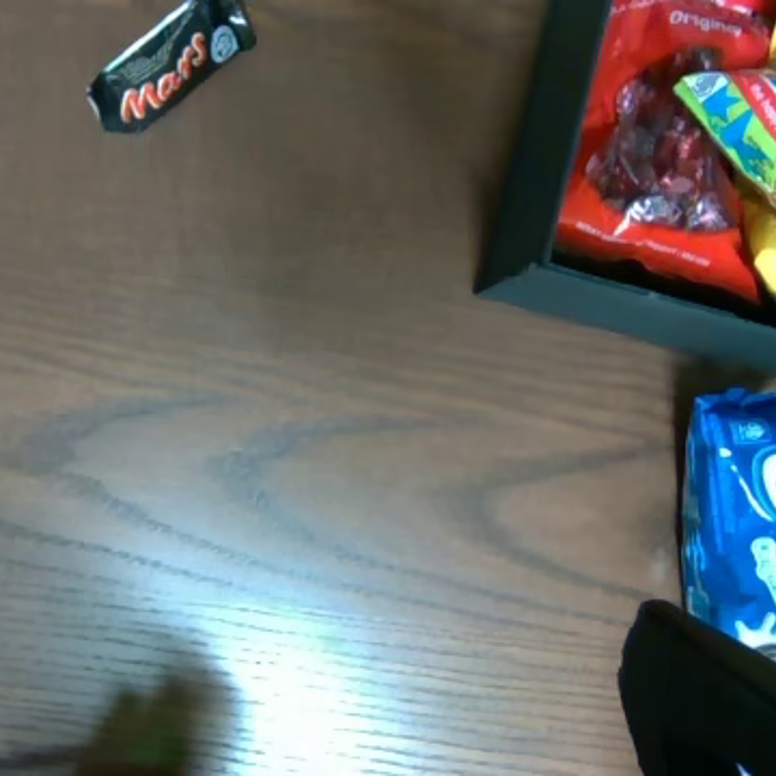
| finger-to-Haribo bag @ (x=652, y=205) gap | 27.0 centimeters. |
